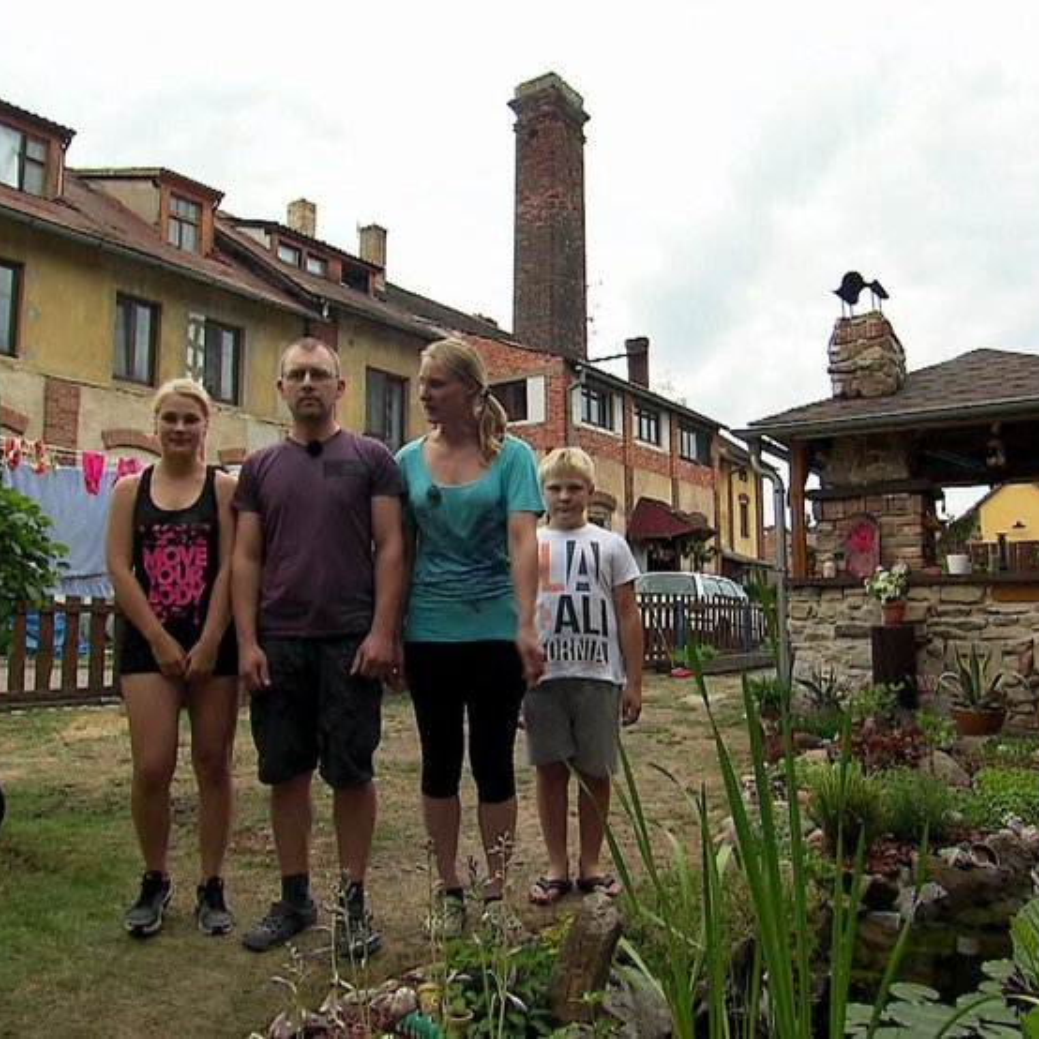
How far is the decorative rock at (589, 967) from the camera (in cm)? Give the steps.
Endpoints: (603, 894), (565, 1023)
Actual size ≈ 27.8 cm
Apparent size = √((603 - 565)² + (1023 - 894)²) = 134 px
Focal length ≈ 990 px
Distance = focal length × actual size / apparent size = 990 × 27.8 / 134 = 205.4 cm
